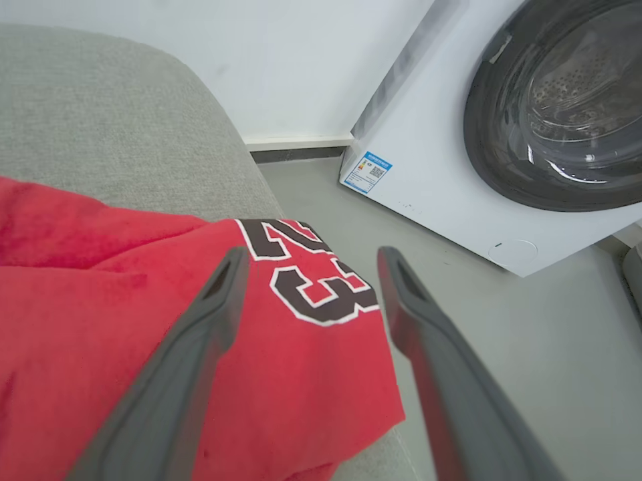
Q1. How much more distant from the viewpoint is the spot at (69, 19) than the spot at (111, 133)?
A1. The spot at (69, 19) is farther by 0.134 metres.

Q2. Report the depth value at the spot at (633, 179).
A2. Somewhere near 0.582 metres.

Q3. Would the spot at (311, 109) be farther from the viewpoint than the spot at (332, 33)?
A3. Yes

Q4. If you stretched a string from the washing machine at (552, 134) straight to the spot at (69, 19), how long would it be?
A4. About 0.743 metres, straight-line.

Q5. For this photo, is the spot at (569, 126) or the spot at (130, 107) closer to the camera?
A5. The spot at (130, 107) is nearer.

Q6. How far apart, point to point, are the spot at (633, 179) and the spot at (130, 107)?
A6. About 0.783 metres apart.

